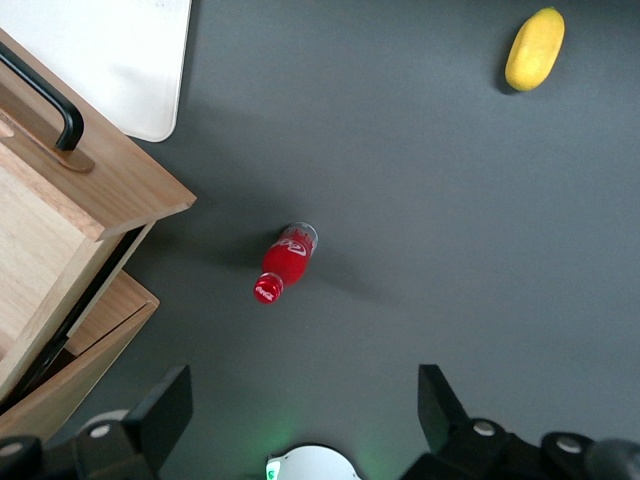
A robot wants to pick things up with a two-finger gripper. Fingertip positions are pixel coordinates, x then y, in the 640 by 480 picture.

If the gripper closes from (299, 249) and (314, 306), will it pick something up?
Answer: No

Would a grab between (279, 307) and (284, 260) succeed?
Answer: Yes

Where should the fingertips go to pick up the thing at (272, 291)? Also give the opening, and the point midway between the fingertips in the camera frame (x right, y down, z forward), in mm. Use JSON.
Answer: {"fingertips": [[242, 287], [301, 283]], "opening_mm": 69, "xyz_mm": [-60, 51, 438]}

